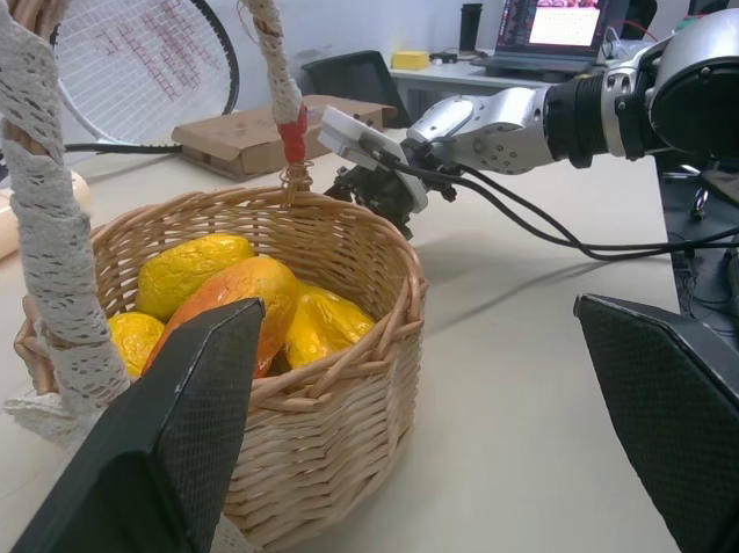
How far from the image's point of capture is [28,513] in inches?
8.59

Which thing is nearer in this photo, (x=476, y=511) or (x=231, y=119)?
(x=476, y=511)

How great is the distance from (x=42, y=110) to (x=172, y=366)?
8.3cm

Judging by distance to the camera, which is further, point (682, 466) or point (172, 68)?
point (172, 68)

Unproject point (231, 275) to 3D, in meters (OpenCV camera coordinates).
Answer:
(-0.073, -0.001, 0.244)

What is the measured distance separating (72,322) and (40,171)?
39 millimetres

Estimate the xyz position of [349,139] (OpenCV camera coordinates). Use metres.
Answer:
(-0.015, -0.101, 0.337)

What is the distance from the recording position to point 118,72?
665 mm

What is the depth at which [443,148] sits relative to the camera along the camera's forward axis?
0.368m

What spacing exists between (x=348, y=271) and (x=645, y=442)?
0.259 meters

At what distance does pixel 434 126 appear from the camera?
14.45 inches

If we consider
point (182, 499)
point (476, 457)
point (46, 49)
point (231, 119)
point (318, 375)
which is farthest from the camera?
point (231, 119)

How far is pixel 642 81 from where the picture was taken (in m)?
0.290

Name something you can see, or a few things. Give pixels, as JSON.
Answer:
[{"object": "black chair", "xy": [357, 77]}, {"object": "open laptop", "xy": [556, 28]}]

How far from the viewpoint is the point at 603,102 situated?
0.995 ft

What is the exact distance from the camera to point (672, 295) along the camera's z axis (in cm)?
37.0

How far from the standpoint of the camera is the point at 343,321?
0.906 feet

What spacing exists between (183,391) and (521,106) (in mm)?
336
